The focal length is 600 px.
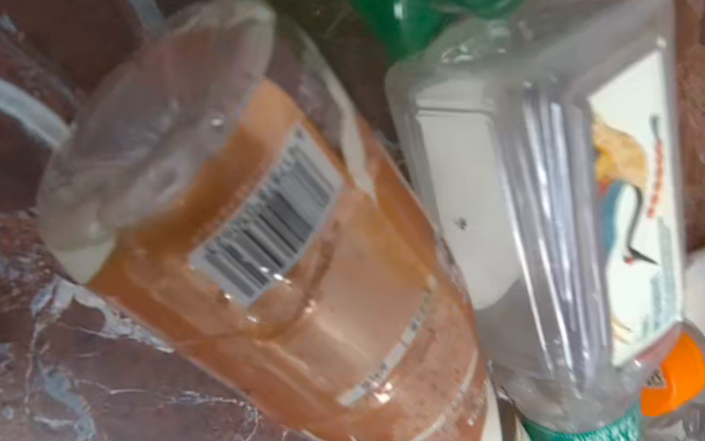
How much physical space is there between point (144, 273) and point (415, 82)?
8.6cm

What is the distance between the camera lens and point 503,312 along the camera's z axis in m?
0.16

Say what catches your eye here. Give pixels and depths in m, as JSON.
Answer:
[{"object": "amber bottle", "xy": [283, 293], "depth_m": 0.099}]

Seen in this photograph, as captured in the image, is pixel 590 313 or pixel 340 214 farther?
pixel 590 313

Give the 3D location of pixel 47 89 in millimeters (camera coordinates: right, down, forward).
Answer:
(-66, -26, 134)

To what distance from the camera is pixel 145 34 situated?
0.14m

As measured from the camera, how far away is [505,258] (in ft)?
0.49

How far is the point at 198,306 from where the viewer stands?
0.309 ft

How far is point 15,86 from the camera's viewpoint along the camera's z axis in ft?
0.43

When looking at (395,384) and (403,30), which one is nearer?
(395,384)

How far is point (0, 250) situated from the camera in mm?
131

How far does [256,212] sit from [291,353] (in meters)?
0.03

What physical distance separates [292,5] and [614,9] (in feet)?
0.25

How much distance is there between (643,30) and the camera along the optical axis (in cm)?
14.2

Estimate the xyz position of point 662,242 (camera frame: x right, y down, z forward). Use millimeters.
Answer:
(82, 6, 159)

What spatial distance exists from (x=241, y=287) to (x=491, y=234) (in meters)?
0.08

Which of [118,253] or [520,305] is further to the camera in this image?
[520,305]

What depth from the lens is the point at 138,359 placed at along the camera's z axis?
14.9cm
